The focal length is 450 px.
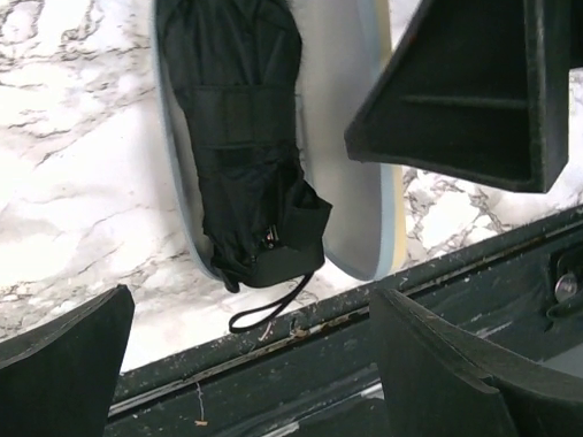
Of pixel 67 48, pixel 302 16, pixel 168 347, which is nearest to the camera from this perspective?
pixel 67 48

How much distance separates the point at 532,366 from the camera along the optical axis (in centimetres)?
8.4

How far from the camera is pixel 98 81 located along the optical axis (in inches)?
9.75

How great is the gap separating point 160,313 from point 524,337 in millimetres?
345

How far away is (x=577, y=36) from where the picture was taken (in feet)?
0.447

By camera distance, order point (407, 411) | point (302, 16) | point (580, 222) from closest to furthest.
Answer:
point (407, 411) → point (302, 16) → point (580, 222)

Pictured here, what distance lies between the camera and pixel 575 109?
397mm

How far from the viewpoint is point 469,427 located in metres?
0.077

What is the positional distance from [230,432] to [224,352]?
0.067m

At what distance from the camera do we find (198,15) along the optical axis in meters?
0.211

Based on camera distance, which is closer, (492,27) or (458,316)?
(492,27)

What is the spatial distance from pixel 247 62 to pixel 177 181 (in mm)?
78

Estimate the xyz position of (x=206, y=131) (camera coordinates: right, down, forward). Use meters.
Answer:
(-0.042, -0.043, 0.223)

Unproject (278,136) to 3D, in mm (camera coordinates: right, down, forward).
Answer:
(-7, -42, 236)

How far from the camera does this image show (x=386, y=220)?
23.2 cm

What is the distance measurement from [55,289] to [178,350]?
0.089m

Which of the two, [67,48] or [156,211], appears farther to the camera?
[156,211]

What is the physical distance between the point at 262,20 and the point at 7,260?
0.191 m

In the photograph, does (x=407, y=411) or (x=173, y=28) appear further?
(x=173, y=28)

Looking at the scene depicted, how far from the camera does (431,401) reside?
0.306ft

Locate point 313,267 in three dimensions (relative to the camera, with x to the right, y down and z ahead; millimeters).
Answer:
(13, 29, 266)

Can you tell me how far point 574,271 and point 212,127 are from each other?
385 millimetres

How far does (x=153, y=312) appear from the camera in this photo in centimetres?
28.7
